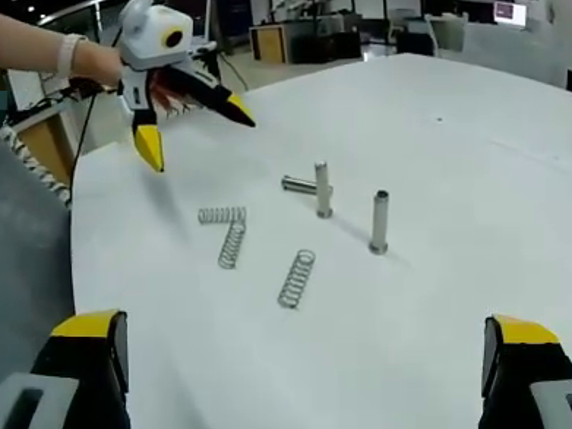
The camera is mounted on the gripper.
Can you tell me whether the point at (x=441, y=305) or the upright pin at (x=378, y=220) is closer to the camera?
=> point at (x=441, y=305)
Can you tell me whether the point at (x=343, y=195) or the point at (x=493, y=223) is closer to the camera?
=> point at (x=493, y=223)
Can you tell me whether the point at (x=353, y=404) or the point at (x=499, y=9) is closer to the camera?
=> point at (x=353, y=404)
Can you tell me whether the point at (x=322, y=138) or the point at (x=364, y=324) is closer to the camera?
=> point at (x=364, y=324)
